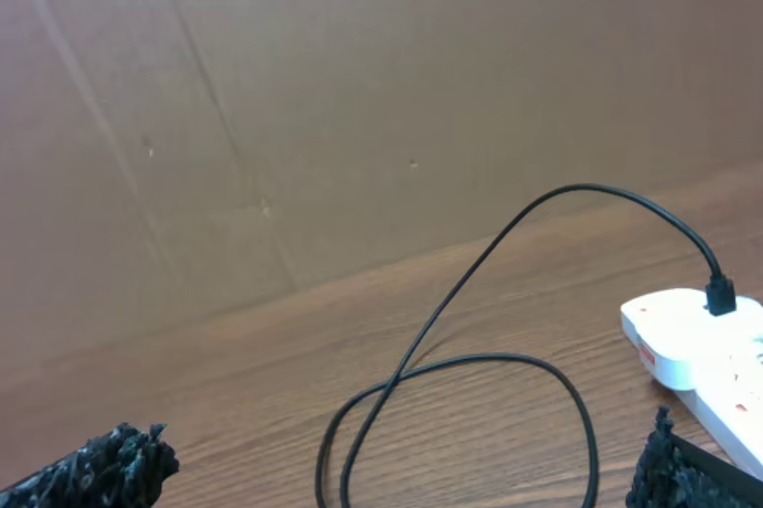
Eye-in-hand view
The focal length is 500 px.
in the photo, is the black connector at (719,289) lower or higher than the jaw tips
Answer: higher
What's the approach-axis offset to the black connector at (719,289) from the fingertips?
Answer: 7.1 in
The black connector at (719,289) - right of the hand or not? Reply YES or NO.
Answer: YES
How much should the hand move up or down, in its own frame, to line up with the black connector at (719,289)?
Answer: 2.1 in down
